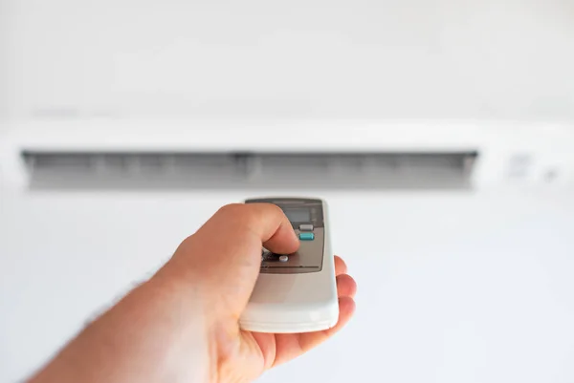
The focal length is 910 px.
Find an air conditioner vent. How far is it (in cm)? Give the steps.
Position in the image: (248, 169)
Edges: (26, 165), (470, 169)
Span in the image = sqrt((470 - 26)**2 + (169 - 165)**2) = 444 px
Real span ~ 61.0 cm
Depth = focal length * real span / span in the image = 910 * 61.0 / 444 = 125.0 cm
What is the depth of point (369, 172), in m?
1.240
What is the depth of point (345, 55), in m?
1.192
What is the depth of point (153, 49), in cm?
120.7
